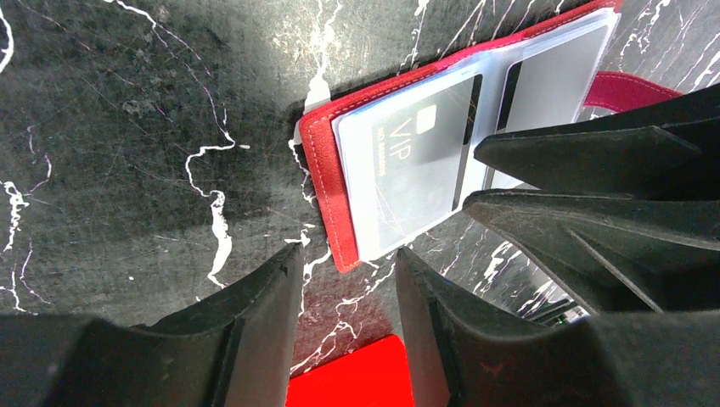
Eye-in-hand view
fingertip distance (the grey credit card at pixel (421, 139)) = 5.6 centimetres
